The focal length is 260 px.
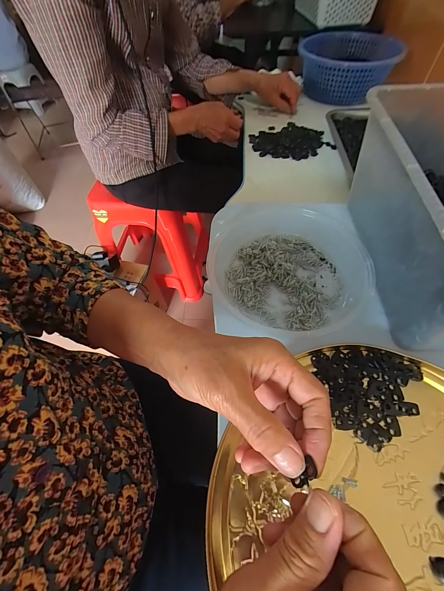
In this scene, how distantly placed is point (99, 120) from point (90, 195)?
0.30 metres

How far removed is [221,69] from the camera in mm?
731

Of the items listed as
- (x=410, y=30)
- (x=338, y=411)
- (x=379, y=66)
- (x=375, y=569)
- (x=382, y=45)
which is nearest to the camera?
(x=375, y=569)

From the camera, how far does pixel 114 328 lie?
0.819ft

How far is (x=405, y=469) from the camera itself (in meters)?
0.23

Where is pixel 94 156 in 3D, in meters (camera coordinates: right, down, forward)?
(-0.337, -0.370, 0.689)

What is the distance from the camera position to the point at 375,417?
0.26 m

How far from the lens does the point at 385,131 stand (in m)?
0.27

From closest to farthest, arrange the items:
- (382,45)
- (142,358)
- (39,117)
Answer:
1. (142,358)
2. (382,45)
3. (39,117)

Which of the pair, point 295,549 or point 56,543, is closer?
point 295,549

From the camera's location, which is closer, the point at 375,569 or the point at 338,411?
the point at 375,569

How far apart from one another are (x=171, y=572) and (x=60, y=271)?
37.3 cm

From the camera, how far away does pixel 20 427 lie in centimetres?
18.2

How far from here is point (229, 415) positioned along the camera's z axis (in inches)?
6.41

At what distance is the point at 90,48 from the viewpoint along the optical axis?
496 mm

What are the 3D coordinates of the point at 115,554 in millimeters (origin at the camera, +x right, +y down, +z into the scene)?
(-101, 245, 246)

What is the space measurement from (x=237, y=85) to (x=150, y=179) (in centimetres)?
37.6

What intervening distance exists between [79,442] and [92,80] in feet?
2.14

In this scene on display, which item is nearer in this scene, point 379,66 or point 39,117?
point 379,66

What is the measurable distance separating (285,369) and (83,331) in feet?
0.70

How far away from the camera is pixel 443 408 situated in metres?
0.26

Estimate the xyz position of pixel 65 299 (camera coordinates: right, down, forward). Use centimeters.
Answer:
(-16.7, 0.4, 27.7)

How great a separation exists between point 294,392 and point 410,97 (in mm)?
370
